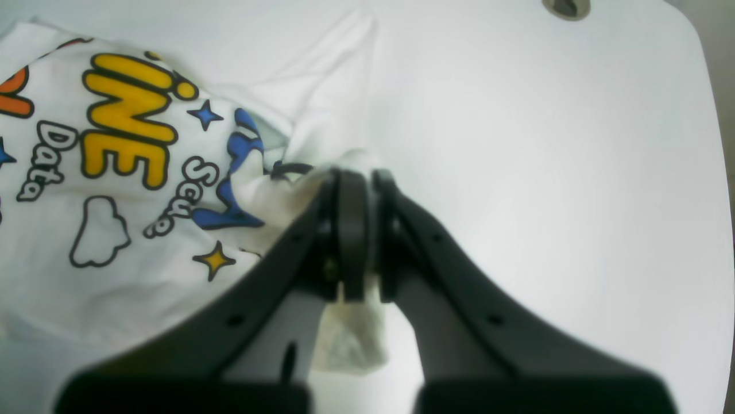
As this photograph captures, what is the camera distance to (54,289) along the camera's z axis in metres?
0.229

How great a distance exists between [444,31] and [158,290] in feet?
1.206

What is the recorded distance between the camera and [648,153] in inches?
13.04

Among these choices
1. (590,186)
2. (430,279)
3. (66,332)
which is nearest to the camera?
(430,279)

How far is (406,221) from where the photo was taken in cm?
9.0

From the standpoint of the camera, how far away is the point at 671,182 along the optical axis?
325mm

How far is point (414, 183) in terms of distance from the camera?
29.3 centimetres

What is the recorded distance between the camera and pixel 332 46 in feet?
1.065

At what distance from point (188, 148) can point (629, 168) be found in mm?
427

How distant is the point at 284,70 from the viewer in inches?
12.16

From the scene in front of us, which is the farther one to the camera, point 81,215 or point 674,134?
point 674,134

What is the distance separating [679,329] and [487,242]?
0.633 feet

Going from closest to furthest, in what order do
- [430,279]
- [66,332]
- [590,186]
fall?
1. [430,279]
2. [66,332]
3. [590,186]

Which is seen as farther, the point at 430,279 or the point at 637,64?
the point at 637,64

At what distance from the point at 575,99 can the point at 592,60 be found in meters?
0.062

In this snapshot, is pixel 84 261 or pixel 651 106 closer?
pixel 84 261

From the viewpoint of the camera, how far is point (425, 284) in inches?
3.01

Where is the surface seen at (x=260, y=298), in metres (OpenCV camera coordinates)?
(-0.022, 0.019, 0.064)

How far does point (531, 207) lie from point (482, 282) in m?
0.266

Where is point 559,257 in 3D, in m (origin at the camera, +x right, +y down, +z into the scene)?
(0.176, 0.046, 0.289)

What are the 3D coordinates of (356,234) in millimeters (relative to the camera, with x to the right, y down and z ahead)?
(-4, 8, 93)

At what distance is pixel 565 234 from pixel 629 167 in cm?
11.2

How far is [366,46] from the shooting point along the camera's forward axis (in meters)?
0.329
